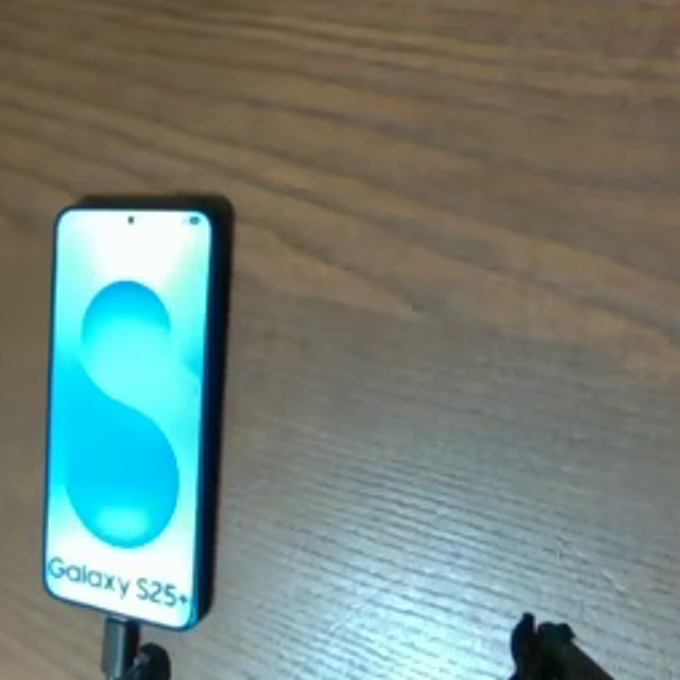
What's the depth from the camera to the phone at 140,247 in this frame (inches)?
About 12.7in.
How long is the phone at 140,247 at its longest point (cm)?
About 16.0cm.
